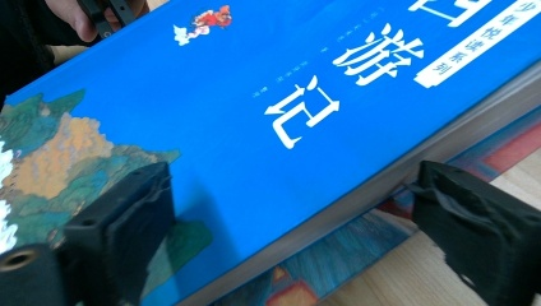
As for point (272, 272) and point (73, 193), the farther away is point (73, 193).
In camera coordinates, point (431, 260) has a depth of 16 cm.
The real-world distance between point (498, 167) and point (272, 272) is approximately 9 cm.
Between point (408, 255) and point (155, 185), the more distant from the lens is point (408, 255).
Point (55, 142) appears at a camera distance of 15 cm.
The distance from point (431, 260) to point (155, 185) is 15 cm.
